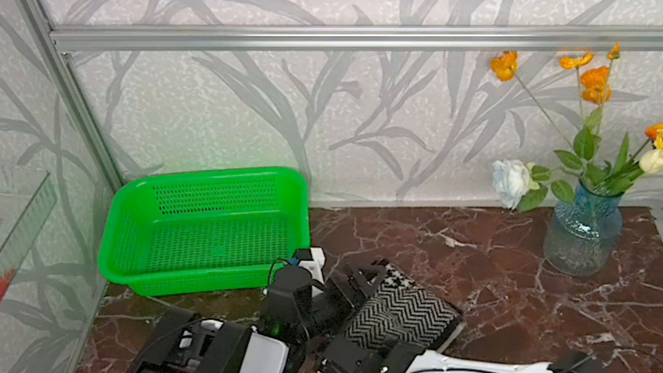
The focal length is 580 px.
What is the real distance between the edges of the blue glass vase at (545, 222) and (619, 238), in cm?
13.1
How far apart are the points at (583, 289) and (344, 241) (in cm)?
47.6
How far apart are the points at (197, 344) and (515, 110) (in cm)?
77.0
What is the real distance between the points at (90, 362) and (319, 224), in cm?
49.8
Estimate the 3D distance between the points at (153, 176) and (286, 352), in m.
0.63
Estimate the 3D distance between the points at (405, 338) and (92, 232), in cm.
66.8
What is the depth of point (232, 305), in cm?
107.4
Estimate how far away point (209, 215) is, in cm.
120.7
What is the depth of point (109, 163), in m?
1.15
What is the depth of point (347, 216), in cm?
122.0
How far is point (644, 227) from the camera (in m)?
1.21
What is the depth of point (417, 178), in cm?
122.9
